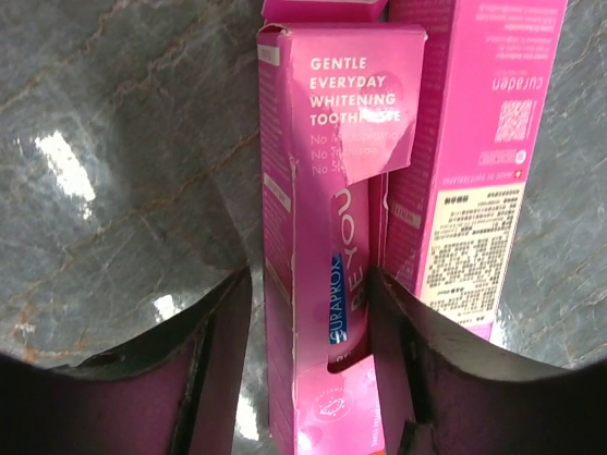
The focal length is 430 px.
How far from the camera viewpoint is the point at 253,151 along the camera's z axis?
0.448 feet

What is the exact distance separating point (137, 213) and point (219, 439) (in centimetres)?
7.1

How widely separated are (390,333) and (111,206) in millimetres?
90

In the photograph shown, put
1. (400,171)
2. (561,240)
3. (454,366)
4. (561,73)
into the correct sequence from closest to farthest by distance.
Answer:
(454,366)
(400,171)
(561,73)
(561,240)

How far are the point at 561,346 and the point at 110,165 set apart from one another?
239 mm

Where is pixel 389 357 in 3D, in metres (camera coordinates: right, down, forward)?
(0.021, 0.032, 0.106)

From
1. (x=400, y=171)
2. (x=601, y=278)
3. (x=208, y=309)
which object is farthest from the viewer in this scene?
(x=601, y=278)

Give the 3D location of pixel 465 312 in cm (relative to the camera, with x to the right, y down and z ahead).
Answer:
(5.7, 3.0, 14.9)

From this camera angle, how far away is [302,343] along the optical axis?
0.131 meters

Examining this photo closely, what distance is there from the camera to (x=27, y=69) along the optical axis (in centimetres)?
11.0

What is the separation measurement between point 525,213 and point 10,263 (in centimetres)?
19.3

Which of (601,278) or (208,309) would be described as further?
(601,278)

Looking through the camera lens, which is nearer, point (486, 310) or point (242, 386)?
point (486, 310)

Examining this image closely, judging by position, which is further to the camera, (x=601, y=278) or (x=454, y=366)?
(x=601, y=278)

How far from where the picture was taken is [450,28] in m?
0.106

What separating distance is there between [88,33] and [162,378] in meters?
0.094

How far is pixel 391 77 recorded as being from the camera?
106mm

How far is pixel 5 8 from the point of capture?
10.4 cm

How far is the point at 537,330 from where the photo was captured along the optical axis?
0.217 m

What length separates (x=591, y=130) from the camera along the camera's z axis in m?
0.176

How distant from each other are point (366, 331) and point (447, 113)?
2.98 inches

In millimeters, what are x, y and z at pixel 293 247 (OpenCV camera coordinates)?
(-3, 5, 117)

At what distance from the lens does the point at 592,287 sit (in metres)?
0.218
